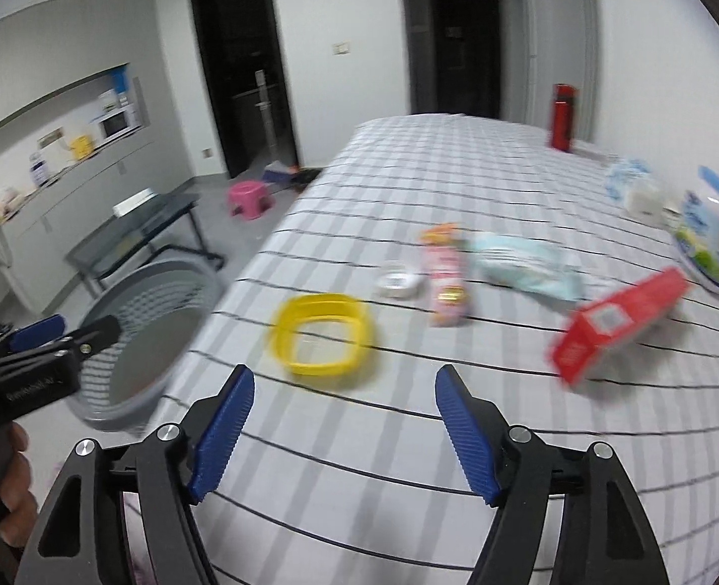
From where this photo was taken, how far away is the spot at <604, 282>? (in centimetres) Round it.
23 cm

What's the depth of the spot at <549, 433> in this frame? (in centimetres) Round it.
16 cm

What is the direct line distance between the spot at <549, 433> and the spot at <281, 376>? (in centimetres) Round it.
20 cm

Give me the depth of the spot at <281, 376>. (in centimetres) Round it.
22 cm

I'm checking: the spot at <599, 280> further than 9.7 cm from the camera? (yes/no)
Yes

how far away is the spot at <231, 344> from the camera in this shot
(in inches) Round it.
10 in

